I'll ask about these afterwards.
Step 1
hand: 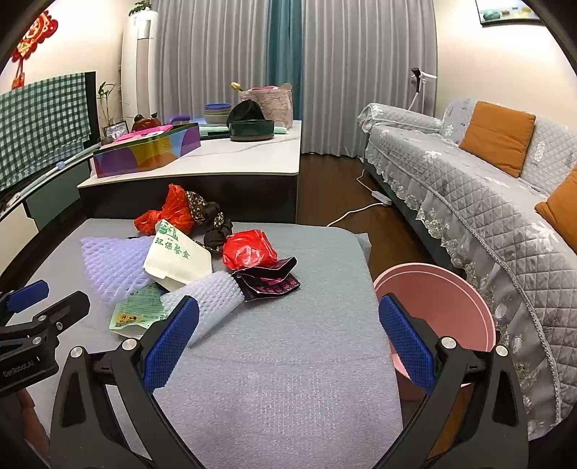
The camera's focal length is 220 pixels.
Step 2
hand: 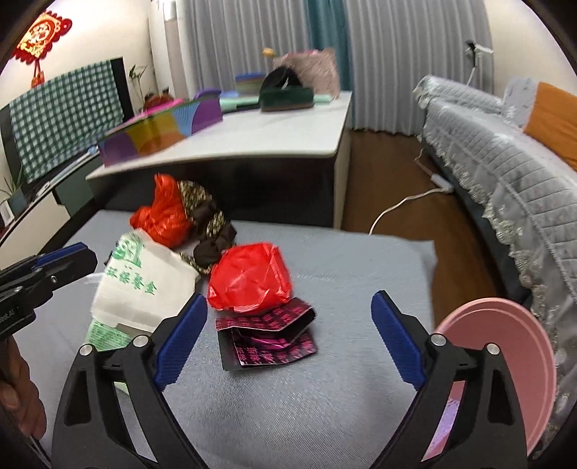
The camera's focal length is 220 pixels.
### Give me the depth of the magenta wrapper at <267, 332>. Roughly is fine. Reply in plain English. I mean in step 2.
The camera is 153 millimetres from the magenta wrapper at <267, 332>.

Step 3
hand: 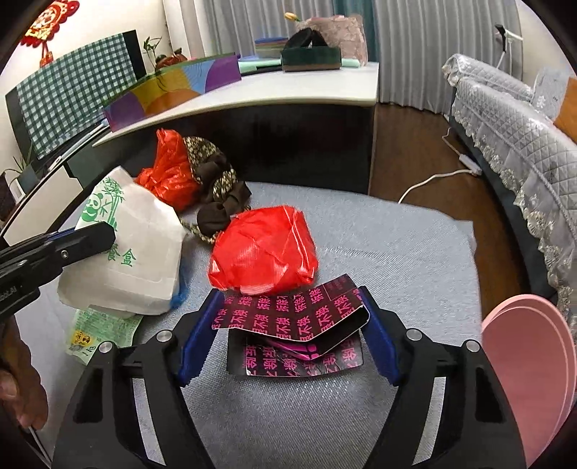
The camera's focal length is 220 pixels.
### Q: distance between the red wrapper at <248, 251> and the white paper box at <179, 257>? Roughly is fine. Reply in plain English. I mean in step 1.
98 millimetres

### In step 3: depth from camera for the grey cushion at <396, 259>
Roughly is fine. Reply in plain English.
It's about 161 millimetres away.

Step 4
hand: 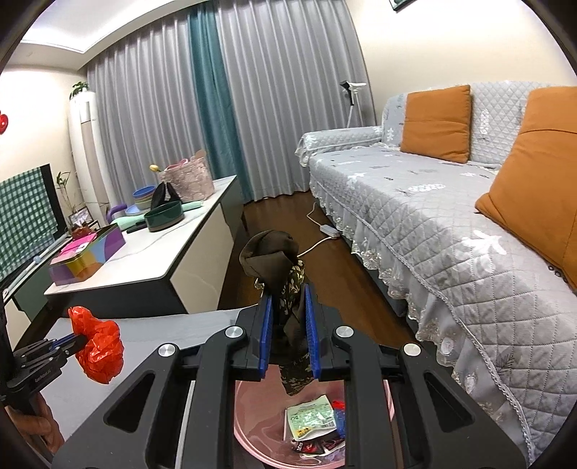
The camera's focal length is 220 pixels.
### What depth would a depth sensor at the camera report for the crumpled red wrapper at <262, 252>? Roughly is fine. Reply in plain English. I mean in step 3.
Estimated at 150 millimetres.

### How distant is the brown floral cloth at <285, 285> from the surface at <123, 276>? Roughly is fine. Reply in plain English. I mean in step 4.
They're about 472 millimetres apart.

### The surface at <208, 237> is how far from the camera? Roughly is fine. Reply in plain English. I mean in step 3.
I'd say 191 millimetres.

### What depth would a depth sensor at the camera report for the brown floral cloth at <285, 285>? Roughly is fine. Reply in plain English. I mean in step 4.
It's roughly 112 millimetres from the lens.

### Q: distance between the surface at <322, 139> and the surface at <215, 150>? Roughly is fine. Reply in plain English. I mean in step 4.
1038 millimetres or so.

